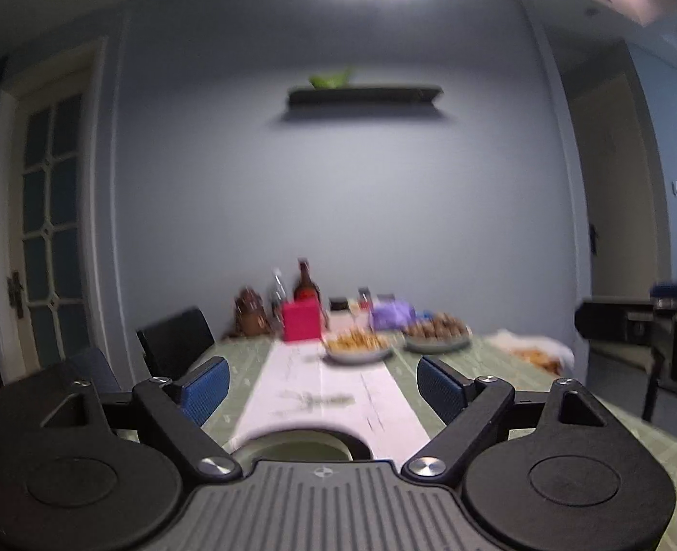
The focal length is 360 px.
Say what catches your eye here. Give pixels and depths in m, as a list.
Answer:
- table (490, 364): 0.721 m
- bowl (299, 446): 0.268 m

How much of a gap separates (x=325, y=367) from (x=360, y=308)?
43.3 centimetres

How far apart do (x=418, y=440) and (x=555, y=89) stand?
5.752 feet

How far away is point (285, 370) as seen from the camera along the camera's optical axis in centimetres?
82.2

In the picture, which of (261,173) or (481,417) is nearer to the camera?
(481,417)

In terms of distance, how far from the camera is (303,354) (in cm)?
94.4

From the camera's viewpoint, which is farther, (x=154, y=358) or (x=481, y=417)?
(x=154, y=358)

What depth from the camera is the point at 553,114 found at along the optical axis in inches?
53.87

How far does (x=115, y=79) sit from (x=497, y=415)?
1764mm

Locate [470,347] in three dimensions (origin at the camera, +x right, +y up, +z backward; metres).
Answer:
(0.334, -0.180, -0.857)

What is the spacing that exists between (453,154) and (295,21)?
2.877 feet

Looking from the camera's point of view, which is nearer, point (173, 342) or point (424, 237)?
point (173, 342)

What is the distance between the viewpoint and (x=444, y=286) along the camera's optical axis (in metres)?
1.36

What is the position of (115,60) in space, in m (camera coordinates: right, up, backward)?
(-1.007, 0.991, -1.188)

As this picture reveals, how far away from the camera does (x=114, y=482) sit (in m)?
0.05

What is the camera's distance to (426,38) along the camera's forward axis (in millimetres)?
1299

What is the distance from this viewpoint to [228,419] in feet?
1.84

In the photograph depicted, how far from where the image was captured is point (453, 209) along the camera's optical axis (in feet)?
4.42
